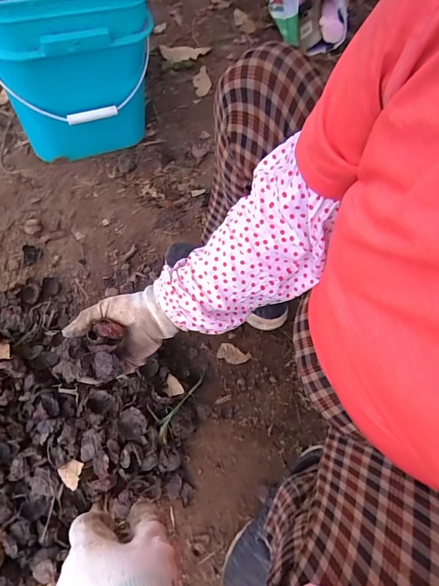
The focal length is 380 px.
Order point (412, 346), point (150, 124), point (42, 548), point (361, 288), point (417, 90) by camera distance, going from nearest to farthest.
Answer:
point (417, 90) → point (412, 346) → point (361, 288) → point (42, 548) → point (150, 124)

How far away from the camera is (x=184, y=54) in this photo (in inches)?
45.02

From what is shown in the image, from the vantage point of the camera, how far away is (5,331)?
64.8 centimetres

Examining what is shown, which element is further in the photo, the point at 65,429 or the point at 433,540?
the point at 65,429

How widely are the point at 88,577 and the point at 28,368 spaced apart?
432mm

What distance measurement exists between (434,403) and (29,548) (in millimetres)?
573

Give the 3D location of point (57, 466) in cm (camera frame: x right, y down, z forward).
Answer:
(-23.1, 24.6, 54.1)

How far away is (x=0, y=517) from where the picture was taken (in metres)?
0.531

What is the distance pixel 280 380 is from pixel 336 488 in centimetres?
37.0

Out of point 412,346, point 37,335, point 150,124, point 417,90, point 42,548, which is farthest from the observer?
point 150,124

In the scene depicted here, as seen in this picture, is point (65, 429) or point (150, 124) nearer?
point (65, 429)

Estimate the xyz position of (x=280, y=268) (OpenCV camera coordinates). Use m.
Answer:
(0.069, -0.028, 0.431)

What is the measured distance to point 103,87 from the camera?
76.5 cm

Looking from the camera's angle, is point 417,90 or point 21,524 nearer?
point 417,90

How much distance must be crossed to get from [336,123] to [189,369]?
0.501m

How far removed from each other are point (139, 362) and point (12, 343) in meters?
0.280

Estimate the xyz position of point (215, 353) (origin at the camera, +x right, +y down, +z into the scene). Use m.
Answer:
(-0.008, 0.112, 0.706)

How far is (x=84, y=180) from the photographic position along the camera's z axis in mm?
886

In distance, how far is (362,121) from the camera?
10.23 inches

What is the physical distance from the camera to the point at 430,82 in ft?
0.671

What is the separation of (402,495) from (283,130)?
0.376 m

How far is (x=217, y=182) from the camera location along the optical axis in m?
0.594

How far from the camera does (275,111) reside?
41.4 cm
